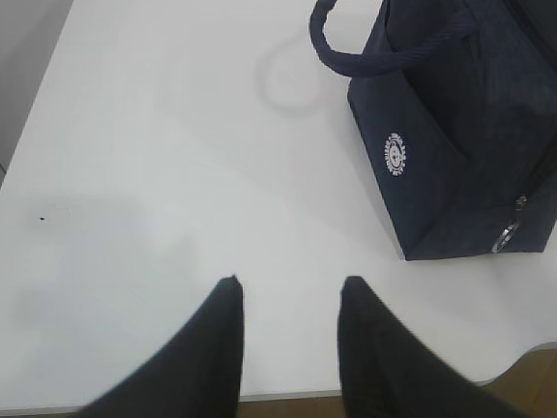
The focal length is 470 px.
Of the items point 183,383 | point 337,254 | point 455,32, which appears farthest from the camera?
point 337,254

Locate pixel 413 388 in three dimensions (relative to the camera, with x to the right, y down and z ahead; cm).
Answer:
(2.0, 2.7, 7.3)

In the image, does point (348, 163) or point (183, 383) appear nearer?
point (183, 383)

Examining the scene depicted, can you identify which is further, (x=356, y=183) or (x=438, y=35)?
(x=356, y=183)

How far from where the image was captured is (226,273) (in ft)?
1.249

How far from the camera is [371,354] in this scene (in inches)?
3.36

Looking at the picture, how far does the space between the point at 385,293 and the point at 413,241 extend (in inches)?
1.79

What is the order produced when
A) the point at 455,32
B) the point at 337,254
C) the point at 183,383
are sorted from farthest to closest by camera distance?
the point at 337,254, the point at 455,32, the point at 183,383

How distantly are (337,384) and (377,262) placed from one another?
0.101 metres

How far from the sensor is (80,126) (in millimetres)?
477

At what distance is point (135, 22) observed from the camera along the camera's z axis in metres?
0.577

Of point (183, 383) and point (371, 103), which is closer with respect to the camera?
point (183, 383)

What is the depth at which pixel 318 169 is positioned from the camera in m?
0.441

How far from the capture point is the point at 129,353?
34.6 cm

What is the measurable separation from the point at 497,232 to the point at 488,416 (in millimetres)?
300

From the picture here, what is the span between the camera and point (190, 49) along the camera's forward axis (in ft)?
1.788

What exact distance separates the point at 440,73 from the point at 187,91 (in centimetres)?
29.3

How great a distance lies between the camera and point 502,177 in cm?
29.0

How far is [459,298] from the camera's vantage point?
0.366 meters

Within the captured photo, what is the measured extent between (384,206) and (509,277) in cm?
11.1

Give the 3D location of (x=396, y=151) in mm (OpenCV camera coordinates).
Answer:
(91, -44, 364)

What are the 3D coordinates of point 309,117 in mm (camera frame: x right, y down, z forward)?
(32, -93, 479)

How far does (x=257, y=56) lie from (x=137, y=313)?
316mm
